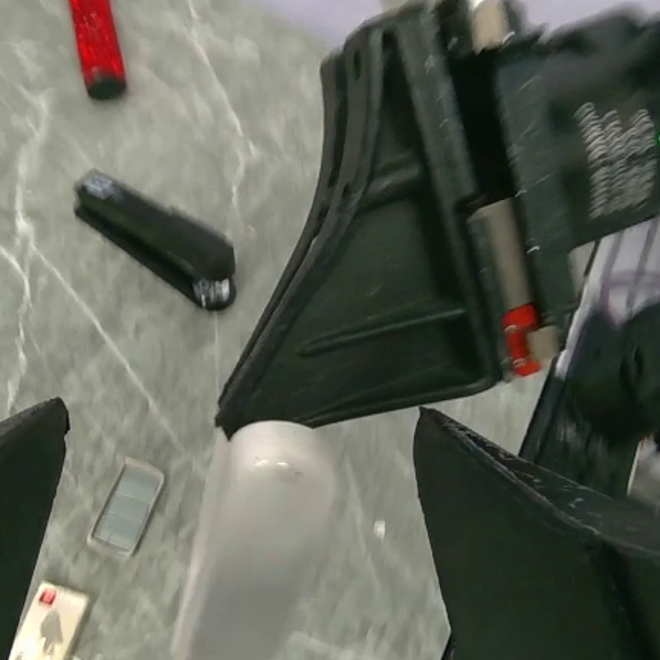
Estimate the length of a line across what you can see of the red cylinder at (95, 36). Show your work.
Real size ≈ 3.6 cm
Edge pixels: (77, 40), (116, 33)
Size in the image = √((116 - 77)² + (40 - 33)²) = 40 px
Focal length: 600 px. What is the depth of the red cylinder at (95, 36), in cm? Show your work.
Distance from the camera = focal length · real size / size in the image = 600 · 3.6 / 40 = 54.0 cm
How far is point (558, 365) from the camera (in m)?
0.503
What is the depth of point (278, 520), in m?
0.150
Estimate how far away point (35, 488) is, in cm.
12.9
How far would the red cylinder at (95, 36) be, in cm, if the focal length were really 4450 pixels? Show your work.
Distance from the camera = focal length · real size / size in the image = 4450 · 3.6 / 40 = 400.5 cm
